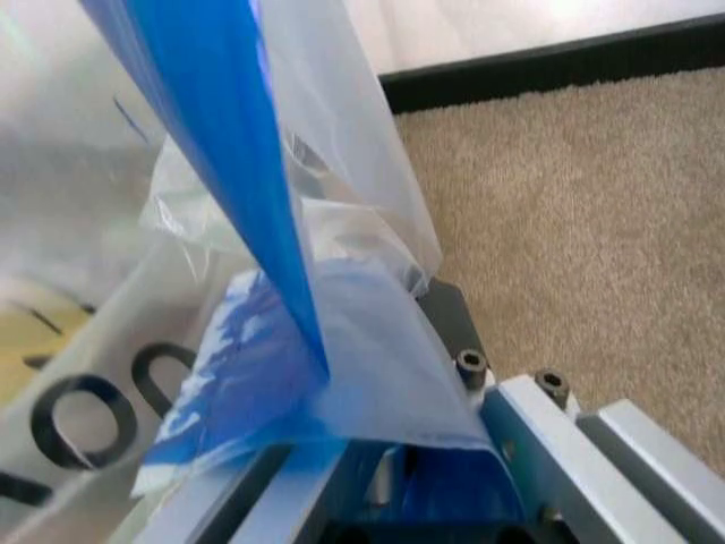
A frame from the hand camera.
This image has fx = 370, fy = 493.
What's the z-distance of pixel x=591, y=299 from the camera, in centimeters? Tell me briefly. The depth is 36.8 cm.
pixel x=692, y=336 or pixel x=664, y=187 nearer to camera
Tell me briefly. Going with pixel x=692, y=336.
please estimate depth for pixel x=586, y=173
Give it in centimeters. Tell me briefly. It's roughly 42.5 cm from the lens.
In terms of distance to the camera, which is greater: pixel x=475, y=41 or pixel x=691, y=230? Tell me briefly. The farther one is pixel x=475, y=41.
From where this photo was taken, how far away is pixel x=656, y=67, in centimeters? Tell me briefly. Depth: 44.5 cm.
